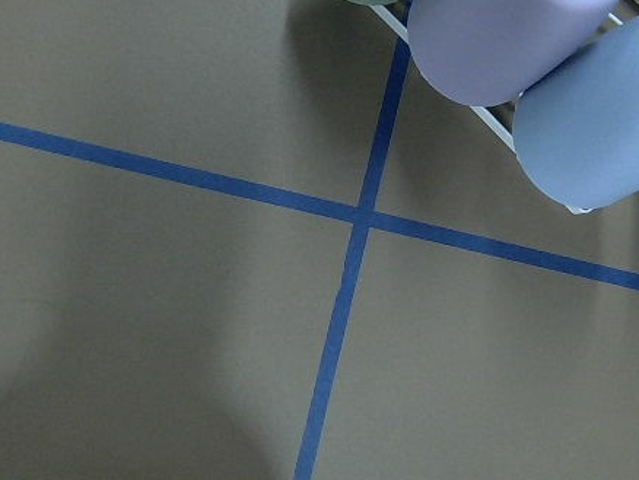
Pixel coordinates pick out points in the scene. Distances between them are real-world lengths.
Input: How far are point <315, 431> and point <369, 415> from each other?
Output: 3.3 cm.
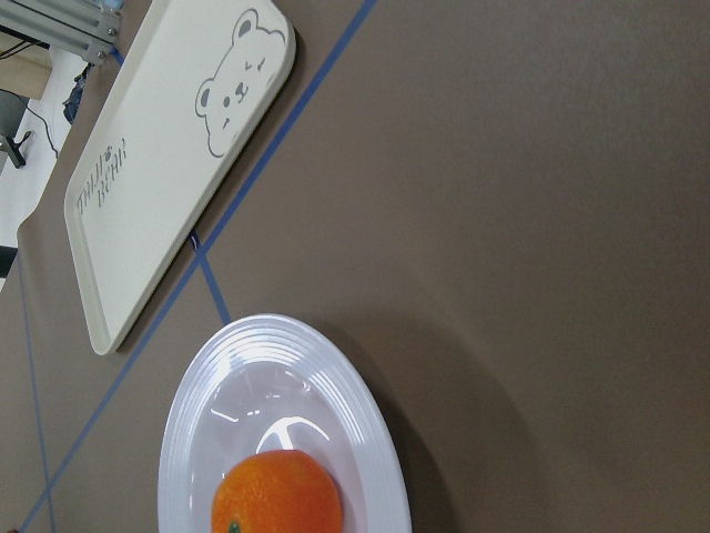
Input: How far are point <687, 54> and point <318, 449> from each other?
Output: 25.9 cm.
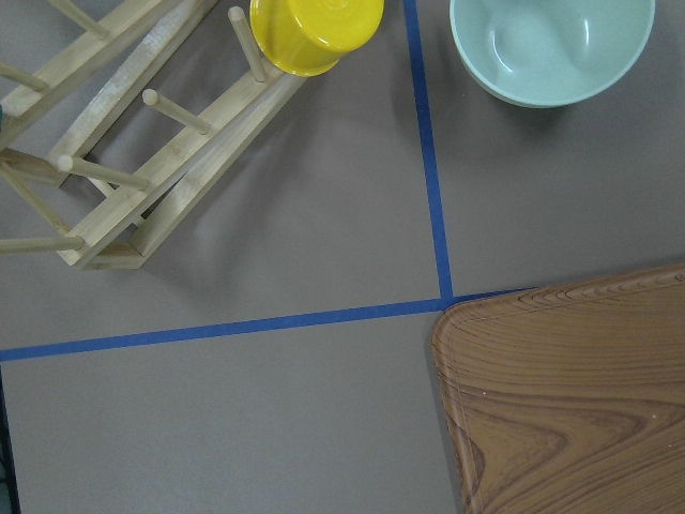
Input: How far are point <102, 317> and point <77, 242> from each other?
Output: 13.2 cm.
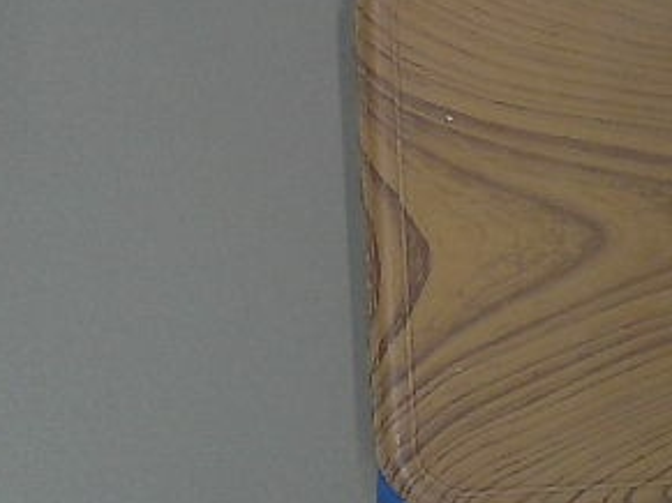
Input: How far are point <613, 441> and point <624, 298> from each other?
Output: 5.3 cm.
